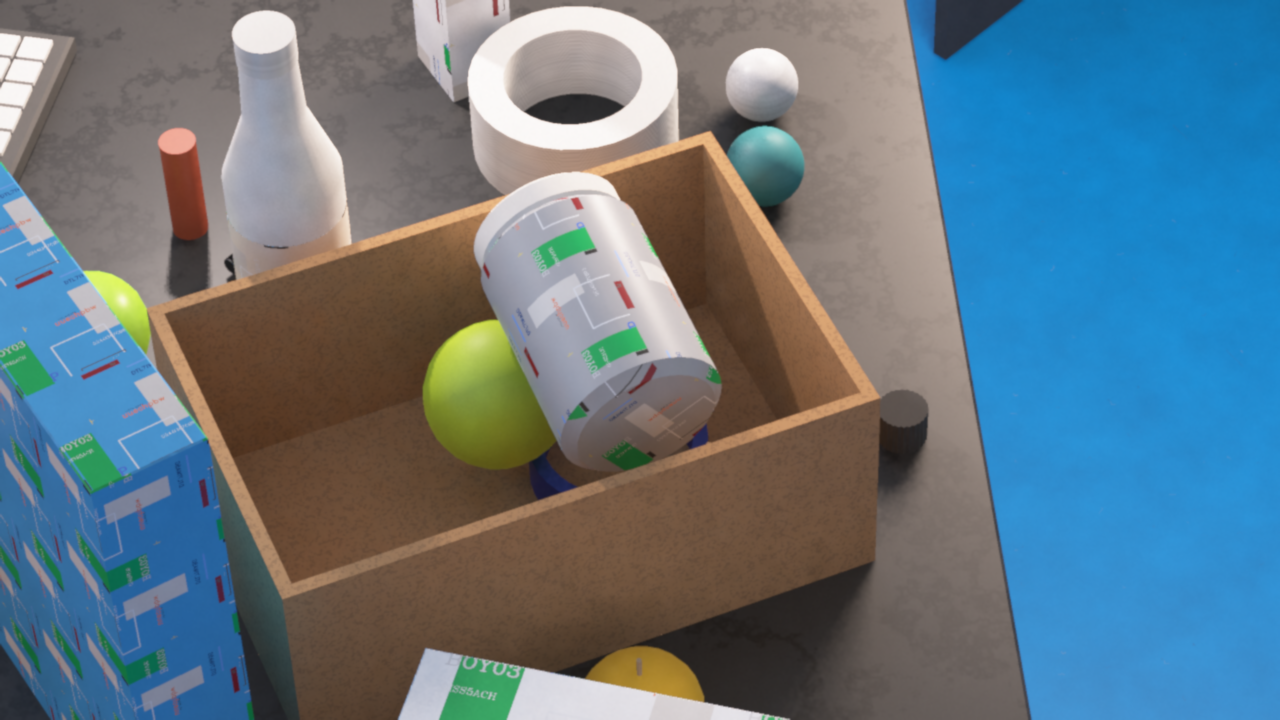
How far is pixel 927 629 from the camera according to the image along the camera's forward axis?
1.865m

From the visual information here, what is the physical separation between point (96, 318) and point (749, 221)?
0.399 meters

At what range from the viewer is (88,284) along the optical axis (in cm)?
163.4

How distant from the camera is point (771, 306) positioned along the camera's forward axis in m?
1.905

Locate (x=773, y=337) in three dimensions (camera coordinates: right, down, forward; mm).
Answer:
(67, -11, 1918)

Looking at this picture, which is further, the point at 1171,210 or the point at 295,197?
the point at 1171,210

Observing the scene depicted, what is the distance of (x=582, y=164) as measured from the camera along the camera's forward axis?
204.0 cm

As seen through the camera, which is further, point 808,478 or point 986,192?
point 986,192

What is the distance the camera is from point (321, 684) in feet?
5.864

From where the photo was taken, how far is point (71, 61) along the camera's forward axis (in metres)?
2.155

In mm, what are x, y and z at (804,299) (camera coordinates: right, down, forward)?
(80, -29, 1853)

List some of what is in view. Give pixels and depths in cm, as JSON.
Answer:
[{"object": "cylinder", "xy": [183, 183], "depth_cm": 202.9}]

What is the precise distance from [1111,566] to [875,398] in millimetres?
1138

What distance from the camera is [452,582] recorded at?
177.4 centimetres

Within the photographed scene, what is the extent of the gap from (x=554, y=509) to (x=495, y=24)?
42.3 centimetres

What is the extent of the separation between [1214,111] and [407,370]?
144.3 centimetres

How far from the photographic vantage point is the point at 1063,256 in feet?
10.285

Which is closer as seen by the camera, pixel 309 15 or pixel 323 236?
pixel 323 236
